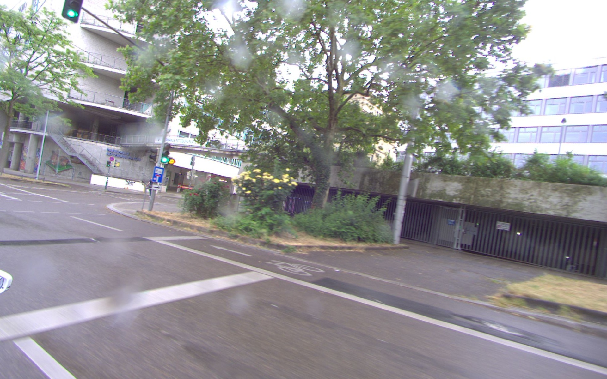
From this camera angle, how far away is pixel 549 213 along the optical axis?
14.8 metres

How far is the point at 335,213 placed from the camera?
14.3 metres

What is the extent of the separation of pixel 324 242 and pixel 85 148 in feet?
123

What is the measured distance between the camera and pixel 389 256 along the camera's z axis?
1106 cm

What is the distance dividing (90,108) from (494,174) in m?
41.6

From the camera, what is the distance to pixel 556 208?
579 inches

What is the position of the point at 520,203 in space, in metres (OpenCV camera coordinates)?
(10.78, 0.27, 15.60)

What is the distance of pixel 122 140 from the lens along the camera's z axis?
144ft

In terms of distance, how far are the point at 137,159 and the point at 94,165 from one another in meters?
4.70

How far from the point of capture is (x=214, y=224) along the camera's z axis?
1086 centimetres

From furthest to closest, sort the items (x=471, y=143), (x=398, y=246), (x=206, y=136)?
(x=206, y=136) > (x=398, y=246) > (x=471, y=143)

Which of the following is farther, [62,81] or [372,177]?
[62,81]

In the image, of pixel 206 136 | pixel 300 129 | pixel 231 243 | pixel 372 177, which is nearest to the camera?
pixel 231 243

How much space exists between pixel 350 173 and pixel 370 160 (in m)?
4.89

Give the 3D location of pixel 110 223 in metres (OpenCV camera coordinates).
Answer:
(-6.46, 0.82, 10.38)

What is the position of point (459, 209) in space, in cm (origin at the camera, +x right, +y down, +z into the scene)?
(910, 67, 1831)

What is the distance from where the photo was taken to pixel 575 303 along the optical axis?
19.6 ft

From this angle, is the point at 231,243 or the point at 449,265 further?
the point at 449,265

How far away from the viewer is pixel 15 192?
17166 mm

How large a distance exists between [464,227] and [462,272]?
9.30m

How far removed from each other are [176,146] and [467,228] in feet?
85.0

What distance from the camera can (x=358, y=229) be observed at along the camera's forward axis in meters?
12.4

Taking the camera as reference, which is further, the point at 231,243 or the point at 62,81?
the point at 62,81
